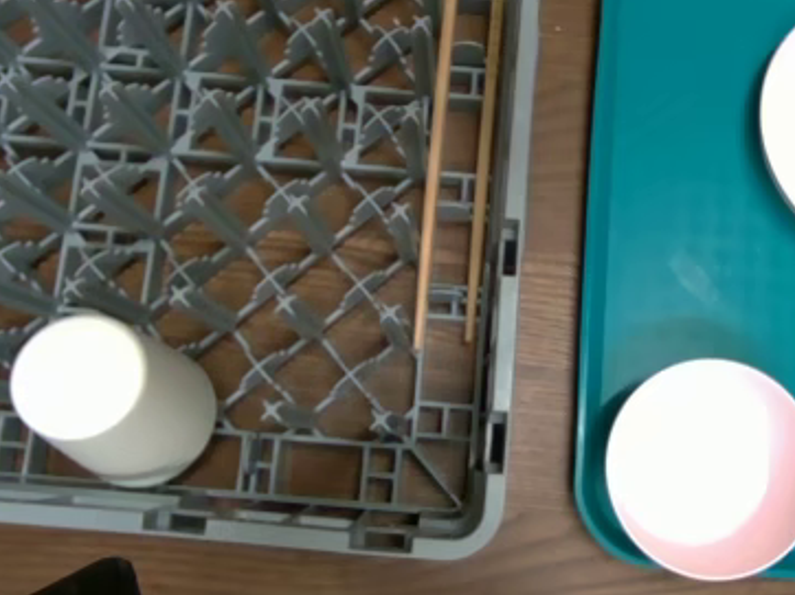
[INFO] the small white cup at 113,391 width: 0.065 m
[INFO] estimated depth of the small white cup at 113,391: 0.303 m
